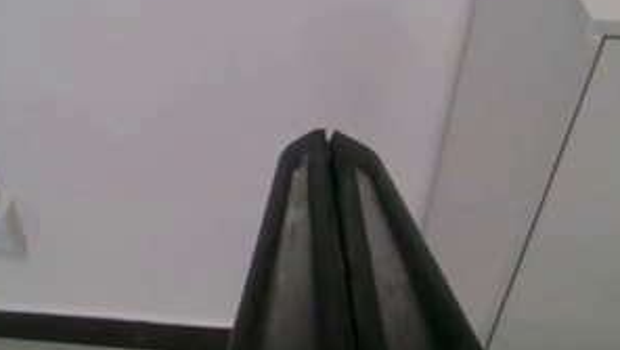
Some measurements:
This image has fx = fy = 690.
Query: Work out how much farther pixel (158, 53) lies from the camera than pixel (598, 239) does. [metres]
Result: 0.212 meters
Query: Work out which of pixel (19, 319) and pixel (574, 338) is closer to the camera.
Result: Pixel (574, 338)
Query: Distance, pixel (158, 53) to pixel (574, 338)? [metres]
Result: 0.428 meters
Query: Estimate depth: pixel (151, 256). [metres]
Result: 0.823 meters
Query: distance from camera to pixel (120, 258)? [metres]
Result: 0.828 meters
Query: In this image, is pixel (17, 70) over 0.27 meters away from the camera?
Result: Yep
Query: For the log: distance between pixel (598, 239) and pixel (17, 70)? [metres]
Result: 0.532 meters
